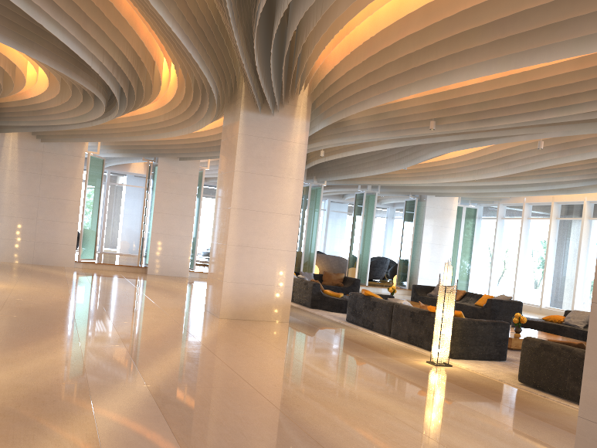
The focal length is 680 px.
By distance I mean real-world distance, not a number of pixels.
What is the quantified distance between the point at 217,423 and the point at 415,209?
1954 centimetres

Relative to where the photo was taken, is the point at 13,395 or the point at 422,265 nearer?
the point at 13,395

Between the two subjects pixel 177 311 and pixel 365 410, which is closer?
pixel 365 410

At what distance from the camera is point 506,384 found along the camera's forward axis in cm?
800

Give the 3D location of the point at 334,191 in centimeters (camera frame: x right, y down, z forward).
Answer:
(135, -124, 2620)

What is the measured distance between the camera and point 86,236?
20.6 m

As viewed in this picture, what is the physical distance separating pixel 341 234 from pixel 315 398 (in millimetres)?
24895

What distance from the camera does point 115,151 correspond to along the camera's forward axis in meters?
21.4

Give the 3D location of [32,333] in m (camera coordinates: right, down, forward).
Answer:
(-3.17, 1.31, 8.13)

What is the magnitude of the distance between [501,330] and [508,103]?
324cm

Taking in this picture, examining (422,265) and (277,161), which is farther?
(422,265)

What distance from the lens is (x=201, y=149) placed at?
18.8 m

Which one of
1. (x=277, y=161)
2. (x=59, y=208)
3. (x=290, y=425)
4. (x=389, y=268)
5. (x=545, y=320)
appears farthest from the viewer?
(x=389, y=268)

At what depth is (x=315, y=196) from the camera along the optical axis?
23147mm

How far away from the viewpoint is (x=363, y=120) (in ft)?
42.1

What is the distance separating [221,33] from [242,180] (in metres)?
3.31

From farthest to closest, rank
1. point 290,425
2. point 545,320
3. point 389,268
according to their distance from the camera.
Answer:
point 389,268 → point 545,320 → point 290,425

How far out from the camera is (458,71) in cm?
827

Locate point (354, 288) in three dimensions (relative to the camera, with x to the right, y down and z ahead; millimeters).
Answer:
(1572, 1801, 19022)

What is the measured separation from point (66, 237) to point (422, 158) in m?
10.8

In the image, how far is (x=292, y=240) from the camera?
1193 centimetres

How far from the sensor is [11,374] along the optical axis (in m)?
5.94

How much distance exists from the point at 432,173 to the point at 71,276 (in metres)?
9.94
